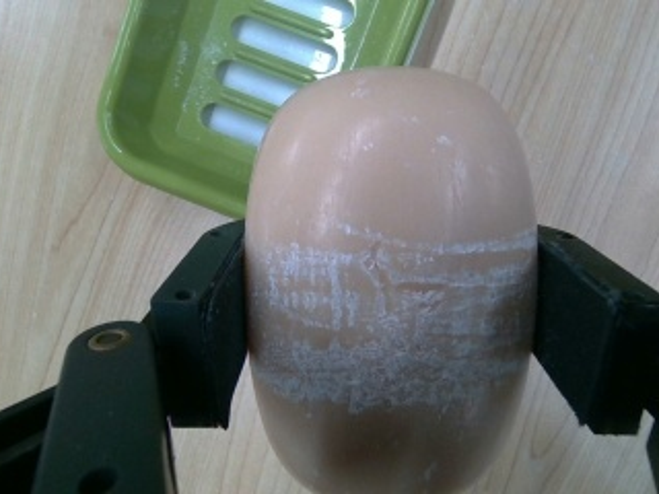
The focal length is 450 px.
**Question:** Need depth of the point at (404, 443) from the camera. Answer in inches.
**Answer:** 2.8

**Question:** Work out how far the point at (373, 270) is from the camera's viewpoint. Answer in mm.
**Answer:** 66

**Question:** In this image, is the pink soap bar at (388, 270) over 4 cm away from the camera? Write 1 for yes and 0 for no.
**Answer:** 1

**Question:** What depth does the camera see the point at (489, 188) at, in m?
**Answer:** 0.068

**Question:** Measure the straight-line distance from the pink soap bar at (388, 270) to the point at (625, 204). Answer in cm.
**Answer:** 15.1

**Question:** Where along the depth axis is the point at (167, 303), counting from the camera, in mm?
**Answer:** 63

